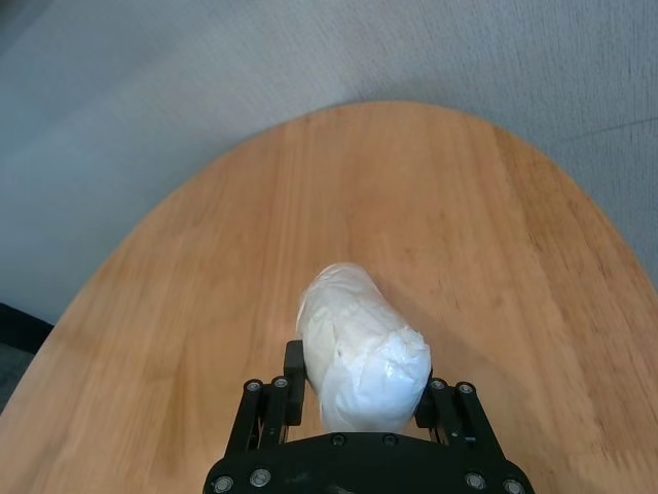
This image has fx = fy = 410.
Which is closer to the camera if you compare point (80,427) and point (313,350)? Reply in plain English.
It looks like point (313,350) is nearer.
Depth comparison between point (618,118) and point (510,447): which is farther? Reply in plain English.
Probably point (618,118).
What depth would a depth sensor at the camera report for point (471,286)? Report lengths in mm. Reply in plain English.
Somewhere near 222 millimetres.
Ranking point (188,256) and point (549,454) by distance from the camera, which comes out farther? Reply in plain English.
Point (188,256), it's more distant.
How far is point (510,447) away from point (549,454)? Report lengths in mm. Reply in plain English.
~15 millimetres
